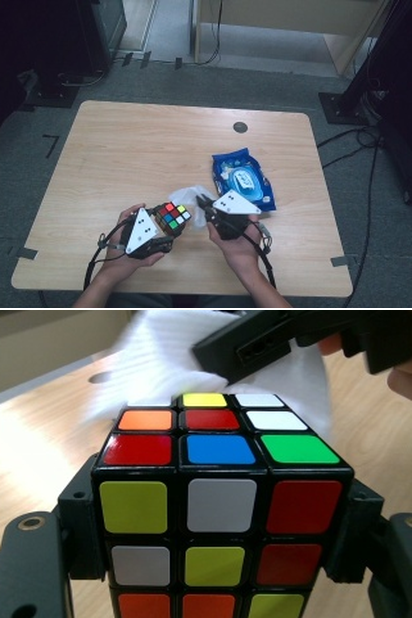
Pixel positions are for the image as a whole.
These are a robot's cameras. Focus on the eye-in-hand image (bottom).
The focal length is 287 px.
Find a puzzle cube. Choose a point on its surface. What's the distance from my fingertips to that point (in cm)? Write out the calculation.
Where the fingertips would meet: at (199, 469), depth ≈ 11.2 cm
Puzzle cube: at (219, 503), depth ≈ 6.8 cm
Ahead = object depth - fingertip depth = 6.8 - 11.2 = -4.4 cm
Right of the fingertips ≈ 0.1 cm
Down from the fingertips ≈ 0.8 cm
Distance = √(ahead² + right² + down²) = √((-4.4)² + 0.1² + 0.8²) = 4.5 cm
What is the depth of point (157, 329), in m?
0.12
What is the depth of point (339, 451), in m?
0.25
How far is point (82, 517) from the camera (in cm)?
7.1
